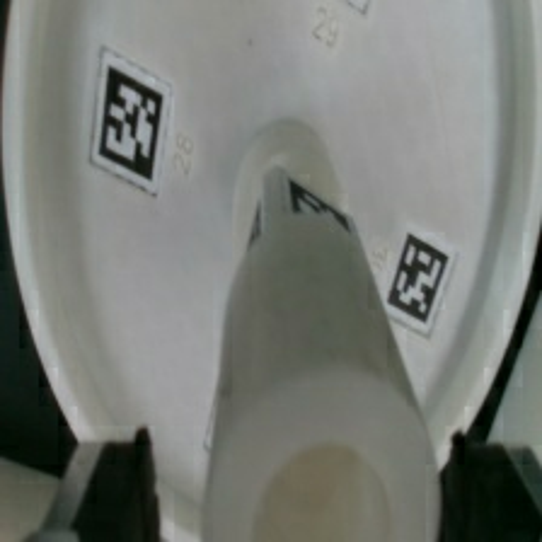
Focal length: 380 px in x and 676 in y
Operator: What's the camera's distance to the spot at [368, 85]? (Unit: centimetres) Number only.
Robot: 15.3
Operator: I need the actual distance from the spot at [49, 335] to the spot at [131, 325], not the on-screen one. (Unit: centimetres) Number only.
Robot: 3.1
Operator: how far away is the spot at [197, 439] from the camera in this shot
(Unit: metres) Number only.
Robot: 0.184
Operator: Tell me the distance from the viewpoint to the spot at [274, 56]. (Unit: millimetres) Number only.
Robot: 147
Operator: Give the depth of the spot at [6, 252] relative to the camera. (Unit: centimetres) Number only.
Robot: 15.6
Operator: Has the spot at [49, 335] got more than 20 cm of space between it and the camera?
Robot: No.
